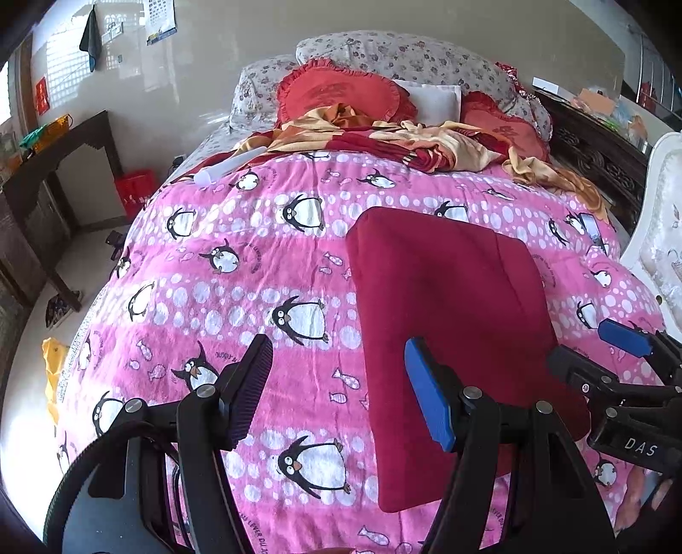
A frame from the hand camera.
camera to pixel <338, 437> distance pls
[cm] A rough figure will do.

18

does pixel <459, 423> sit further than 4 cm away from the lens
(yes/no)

yes

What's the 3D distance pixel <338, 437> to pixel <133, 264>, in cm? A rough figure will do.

35

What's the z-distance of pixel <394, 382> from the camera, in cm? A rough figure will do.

16

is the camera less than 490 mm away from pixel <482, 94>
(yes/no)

no

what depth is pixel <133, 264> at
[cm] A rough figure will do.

30

